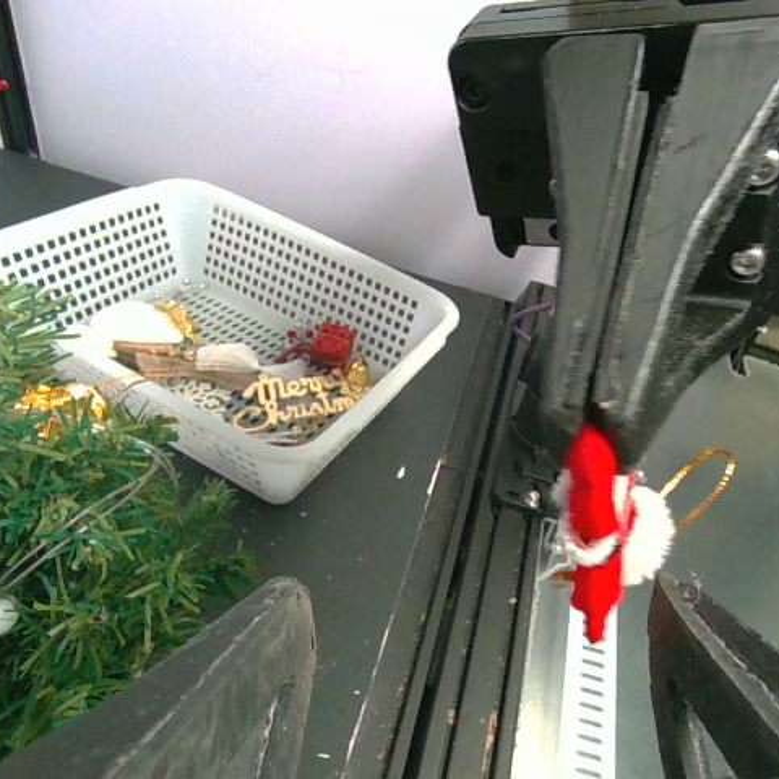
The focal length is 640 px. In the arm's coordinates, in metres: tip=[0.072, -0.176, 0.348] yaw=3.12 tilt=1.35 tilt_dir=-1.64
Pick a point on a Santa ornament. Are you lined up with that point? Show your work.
Santa ornament: pixel (607, 526)
Going straight down, the gripper lands: below the picture
Offset right in the picture ≈ 0.017 m
Offset up in the picture ≈ 0.010 m
Picture right, in the arm's axes = (cos(yaw), sin(yaw)) = (cos(3.12), sin(3.12)) = (-1.000, 0.022)
Picture up, in the arm's axes = (-sin(yaw), cos(yaw)) = (-0.022, -1.000)
Move = offset right * picture right + offset up * picture up = 0.017 * (-1.000, 0.022) + 0.010 * (-0.022, -1.000) = (-0.017, -0.010) m
Target = tip + move = (0.072, -0.176) + (-0.017, -0.010) = (0.055, -0.186) m
Distance to move = sqrt((-0.017)^2 + (-0.010)^2) = 0.01972 m
Lined up (within 0.02 m)? 0.01972 < 0.02, so yes
